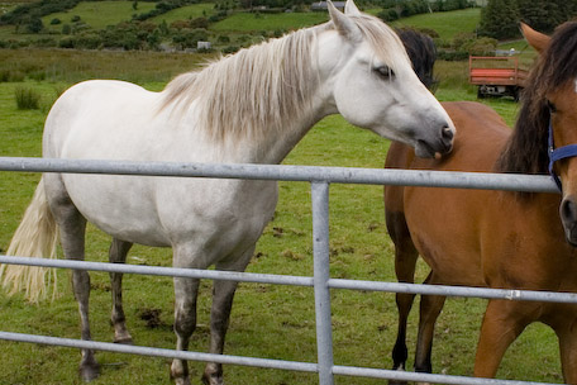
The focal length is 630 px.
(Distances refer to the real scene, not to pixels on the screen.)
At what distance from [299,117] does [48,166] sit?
58.3 inches

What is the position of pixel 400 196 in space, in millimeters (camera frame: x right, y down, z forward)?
(749, 29, 4125)

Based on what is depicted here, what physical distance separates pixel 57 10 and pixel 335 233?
6851 cm

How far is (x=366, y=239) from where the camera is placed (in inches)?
287

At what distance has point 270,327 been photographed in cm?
509

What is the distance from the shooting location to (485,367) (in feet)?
8.07

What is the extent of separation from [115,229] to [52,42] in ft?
155

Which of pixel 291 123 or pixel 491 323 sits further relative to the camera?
pixel 291 123

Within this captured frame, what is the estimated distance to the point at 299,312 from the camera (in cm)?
539

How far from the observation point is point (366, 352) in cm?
454

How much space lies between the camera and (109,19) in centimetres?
6391

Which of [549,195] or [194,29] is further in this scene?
[194,29]

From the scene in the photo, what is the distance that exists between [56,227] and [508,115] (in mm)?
14050

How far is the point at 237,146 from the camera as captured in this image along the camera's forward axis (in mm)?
3632

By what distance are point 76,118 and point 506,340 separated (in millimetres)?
3427

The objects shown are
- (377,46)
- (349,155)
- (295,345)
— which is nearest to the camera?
(377,46)

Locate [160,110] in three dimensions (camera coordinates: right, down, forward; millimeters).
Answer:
(-779, -500, 4004)

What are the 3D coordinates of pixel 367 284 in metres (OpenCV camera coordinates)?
(0.27, 0.31, 2.10)

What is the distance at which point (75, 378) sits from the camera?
14.3 ft

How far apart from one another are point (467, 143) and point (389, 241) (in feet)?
12.8

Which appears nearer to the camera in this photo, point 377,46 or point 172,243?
point 377,46

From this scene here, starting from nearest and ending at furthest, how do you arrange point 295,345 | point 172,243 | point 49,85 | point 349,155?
point 172,243
point 295,345
point 349,155
point 49,85

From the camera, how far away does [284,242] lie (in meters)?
7.21
